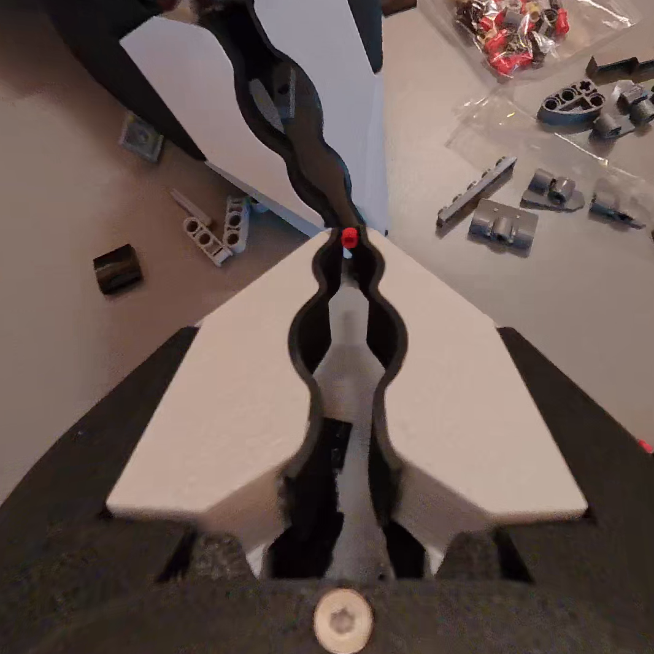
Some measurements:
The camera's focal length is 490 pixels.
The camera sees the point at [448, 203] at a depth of 20 cm.
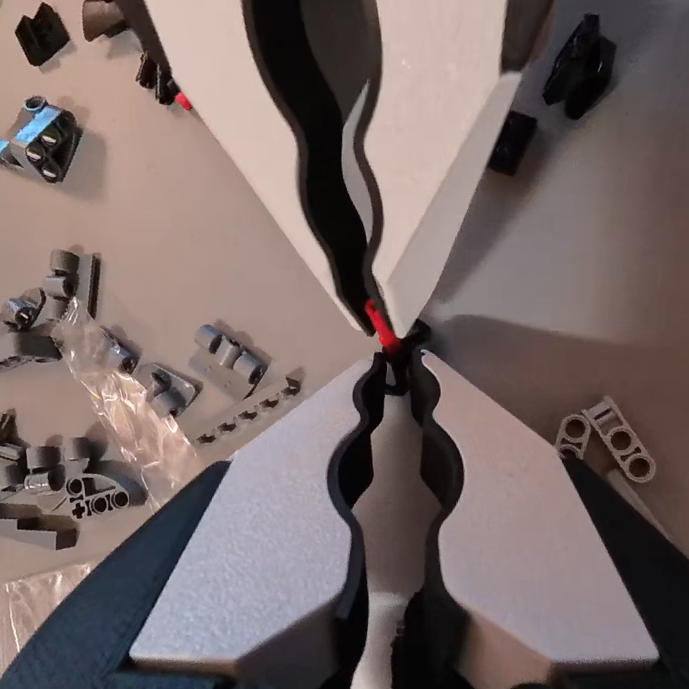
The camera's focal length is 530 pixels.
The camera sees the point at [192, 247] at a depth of 19 cm.
